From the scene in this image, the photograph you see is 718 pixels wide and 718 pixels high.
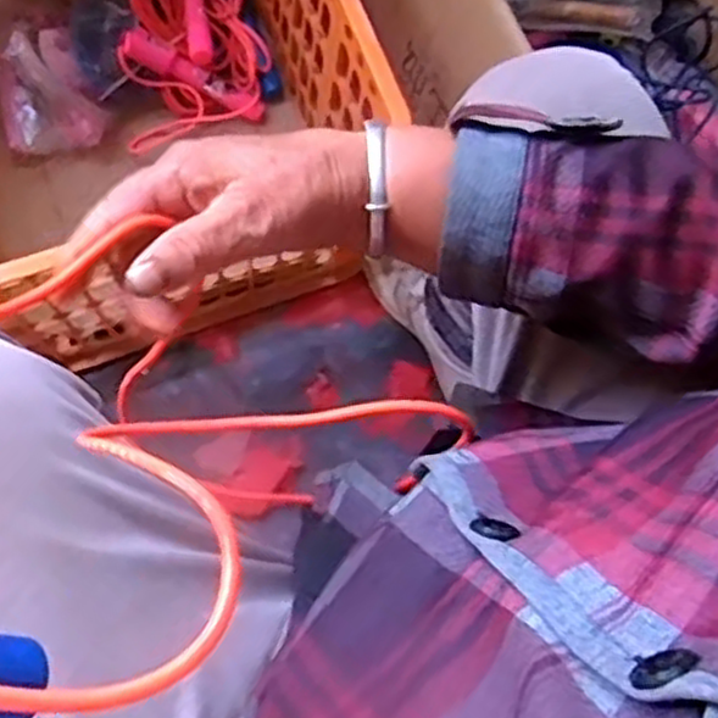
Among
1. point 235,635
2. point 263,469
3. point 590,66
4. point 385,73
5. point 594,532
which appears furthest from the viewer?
point 263,469

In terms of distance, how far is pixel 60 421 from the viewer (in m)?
0.418

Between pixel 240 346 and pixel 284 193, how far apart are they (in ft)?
1.748

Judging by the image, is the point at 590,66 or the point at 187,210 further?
the point at 590,66

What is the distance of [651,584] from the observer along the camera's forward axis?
255mm

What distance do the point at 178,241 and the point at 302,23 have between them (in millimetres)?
560

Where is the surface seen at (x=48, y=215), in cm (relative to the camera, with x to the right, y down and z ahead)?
(-33.7, -15.7, 90.8)

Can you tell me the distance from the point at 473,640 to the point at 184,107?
76.7 centimetres

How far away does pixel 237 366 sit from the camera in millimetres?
871

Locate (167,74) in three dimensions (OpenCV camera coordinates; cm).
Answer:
(-20.7, -30.8, 89.7)

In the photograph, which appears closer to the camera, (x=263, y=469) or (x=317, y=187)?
(x=317, y=187)

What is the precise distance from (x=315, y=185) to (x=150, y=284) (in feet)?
0.258

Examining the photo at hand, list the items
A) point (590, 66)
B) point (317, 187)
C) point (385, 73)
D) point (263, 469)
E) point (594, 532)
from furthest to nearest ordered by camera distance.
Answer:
point (263, 469)
point (385, 73)
point (590, 66)
point (317, 187)
point (594, 532)

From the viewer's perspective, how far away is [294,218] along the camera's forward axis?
35.0 centimetres

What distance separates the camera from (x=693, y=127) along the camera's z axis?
2.872ft

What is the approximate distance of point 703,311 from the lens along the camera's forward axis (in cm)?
36.3

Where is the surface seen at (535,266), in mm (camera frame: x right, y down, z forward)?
(74, -40, 371)

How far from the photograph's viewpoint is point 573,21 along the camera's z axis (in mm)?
882

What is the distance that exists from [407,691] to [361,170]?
200mm

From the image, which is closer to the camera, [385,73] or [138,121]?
[385,73]

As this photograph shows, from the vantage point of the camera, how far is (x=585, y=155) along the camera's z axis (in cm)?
36.2

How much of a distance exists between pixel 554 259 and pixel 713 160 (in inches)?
3.01

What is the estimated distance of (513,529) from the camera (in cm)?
31.2
